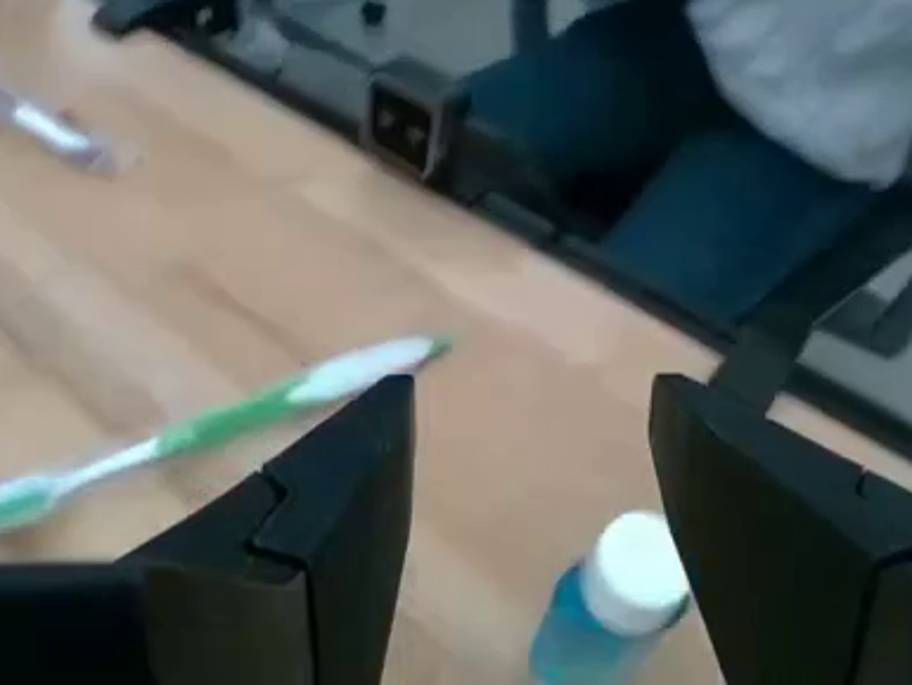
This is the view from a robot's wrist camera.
Operator: Vertical misalignment, gripper frame, to the small blue tube located at <607, 603>: how much and which way?
Options: down: 78 millimeters | up: 78 millimeters
Robot: down: 78 millimeters
Operator: How big is the sideways gap from the hand to the small blue tube located at <607, 603>, and which way?
Options: left: 24 millimeters | right: 24 millimeters
Robot: right: 24 millimeters
Operator: What is the forward (approach-axis) distance from the jaw tips to the small blue tube located at <607, 603>?
Options: 16 millimeters | 69 millimeters | 43 millimeters | 26 millimeters
Robot: 43 millimeters
